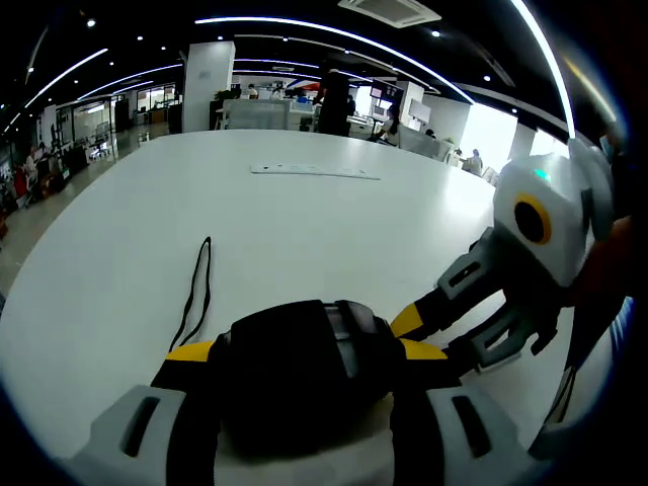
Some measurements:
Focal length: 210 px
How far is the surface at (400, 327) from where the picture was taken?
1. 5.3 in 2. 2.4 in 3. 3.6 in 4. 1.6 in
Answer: 1
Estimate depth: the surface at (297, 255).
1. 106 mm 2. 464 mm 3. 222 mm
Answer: 3
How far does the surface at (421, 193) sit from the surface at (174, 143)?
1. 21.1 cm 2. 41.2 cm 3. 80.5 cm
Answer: 3
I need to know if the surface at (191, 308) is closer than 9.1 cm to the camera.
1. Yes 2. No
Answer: 2
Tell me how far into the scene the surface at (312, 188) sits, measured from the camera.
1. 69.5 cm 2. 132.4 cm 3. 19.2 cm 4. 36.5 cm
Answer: 4
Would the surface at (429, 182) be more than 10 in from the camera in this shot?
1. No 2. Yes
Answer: 2
